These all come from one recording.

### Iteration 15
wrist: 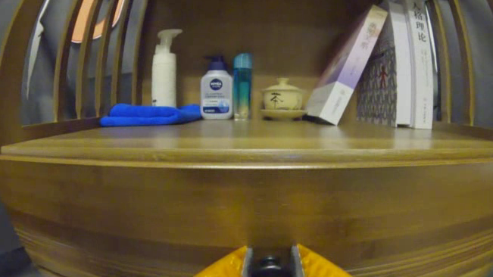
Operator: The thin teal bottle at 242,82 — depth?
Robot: 45.4 centimetres

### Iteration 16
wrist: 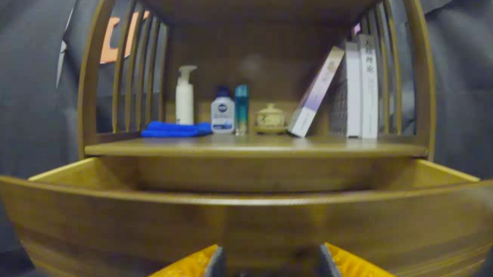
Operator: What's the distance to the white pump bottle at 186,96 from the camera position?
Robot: 59.8 centimetres
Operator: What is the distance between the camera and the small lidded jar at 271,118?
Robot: 58.8 centimetres
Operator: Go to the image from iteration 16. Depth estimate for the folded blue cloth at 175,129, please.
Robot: 53.7 centimetres
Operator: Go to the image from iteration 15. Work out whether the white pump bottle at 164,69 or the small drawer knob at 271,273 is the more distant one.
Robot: The white pump bottle
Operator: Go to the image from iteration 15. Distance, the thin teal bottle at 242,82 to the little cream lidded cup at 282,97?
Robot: 9.4 centimetres
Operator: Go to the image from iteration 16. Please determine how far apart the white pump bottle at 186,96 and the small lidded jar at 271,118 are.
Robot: 22.1 centimetres
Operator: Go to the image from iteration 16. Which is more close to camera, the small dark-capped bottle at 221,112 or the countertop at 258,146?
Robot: The countertop
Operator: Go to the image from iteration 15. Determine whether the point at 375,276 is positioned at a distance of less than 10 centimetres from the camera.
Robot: No
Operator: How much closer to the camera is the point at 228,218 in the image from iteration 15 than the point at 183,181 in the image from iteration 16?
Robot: 28.5 centimetres
